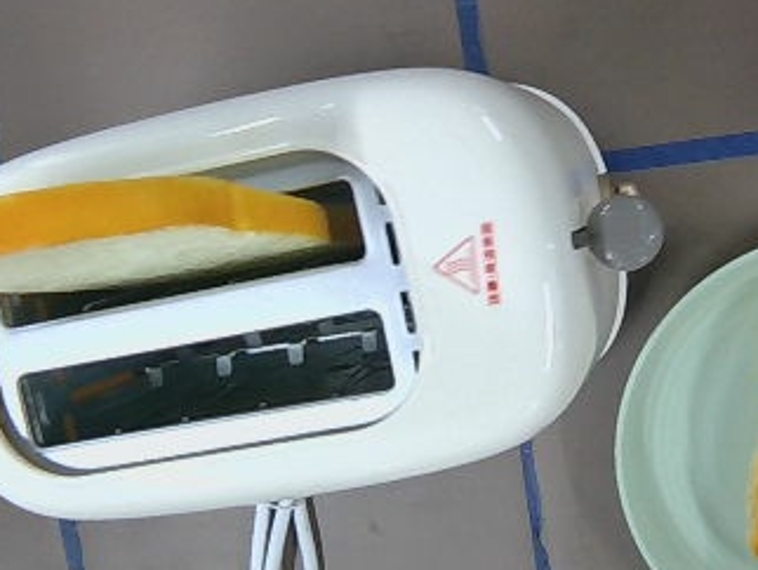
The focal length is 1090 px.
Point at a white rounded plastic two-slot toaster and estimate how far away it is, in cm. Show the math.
Location: (415, 349)
Edge pixels: (257, 95), (336, 488)
Apparent size = √((336 - 257)² + (488 - 95)²) = 401 px
Physical size ≈ 12.6 cm
Depth = focal length × physical size / apparent size = 1090 × 12.6 / 401 = 34.2 cm
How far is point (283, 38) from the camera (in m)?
0.496
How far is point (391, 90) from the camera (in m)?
0.330
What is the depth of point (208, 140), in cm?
34.2
